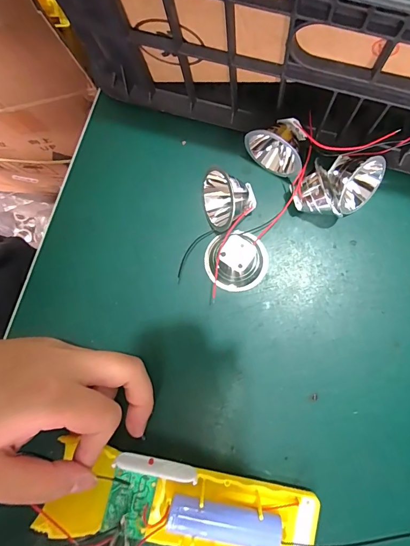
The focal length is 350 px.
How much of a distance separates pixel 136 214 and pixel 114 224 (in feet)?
0.060

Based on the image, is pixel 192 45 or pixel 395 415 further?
pixel 395 415

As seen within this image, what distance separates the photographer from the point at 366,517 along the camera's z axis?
0.228 meters

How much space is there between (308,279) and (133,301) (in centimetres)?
12.8

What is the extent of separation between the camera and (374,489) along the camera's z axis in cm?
23.1

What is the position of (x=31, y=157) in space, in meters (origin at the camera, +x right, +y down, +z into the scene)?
(-0.318, -0.219, 0.683)

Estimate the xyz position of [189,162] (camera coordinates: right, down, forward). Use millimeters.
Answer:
(-10, -87, 270)

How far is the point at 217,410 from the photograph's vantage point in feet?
0.821

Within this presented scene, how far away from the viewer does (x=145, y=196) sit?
276mm

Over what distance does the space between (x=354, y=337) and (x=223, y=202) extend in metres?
0.135

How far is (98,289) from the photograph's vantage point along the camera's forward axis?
0.264 metres

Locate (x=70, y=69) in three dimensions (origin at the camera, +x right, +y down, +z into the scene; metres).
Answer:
(-0.174, -0.268, 0.465)

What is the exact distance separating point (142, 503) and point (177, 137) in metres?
0.246

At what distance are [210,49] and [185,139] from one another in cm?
7.5

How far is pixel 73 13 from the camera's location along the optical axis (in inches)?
8.19

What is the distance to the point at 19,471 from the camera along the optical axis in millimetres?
197

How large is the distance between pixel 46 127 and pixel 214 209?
0.455 metres

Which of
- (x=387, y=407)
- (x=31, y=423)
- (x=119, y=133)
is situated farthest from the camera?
(x=119, y=133)

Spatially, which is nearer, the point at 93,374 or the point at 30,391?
the point at 30,391

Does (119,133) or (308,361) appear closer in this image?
(308,361)

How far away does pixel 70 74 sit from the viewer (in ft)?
1.558

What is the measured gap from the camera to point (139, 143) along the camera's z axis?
0.898ft

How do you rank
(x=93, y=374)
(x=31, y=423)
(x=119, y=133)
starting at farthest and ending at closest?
(x=119, y=133) → (x=93, y=374) → (x=31, y=423)
